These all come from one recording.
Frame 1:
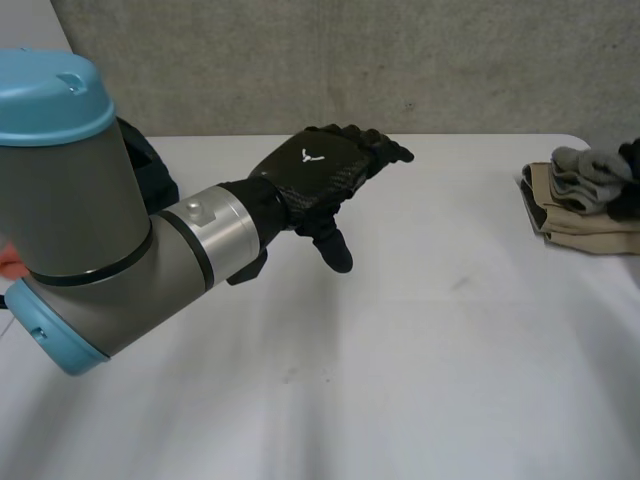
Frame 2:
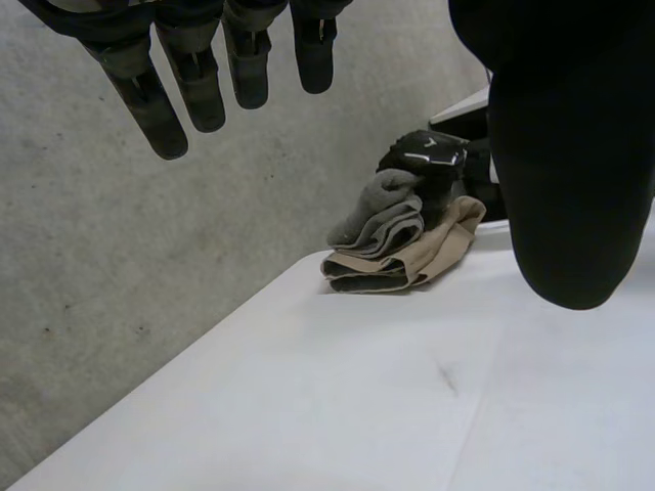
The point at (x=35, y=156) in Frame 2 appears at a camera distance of 581 mm.
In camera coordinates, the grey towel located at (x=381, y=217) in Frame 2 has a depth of 604 mm.
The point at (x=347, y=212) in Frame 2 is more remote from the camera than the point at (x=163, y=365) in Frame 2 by 476 mm.
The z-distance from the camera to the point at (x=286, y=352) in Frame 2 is 558 mm.
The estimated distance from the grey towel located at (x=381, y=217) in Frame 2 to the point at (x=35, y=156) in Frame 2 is 515 mm.
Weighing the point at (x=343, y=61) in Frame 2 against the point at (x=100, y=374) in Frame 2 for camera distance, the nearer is the point at (x=100, y=374) in Frame 2.
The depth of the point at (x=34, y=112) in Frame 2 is 586 mm.
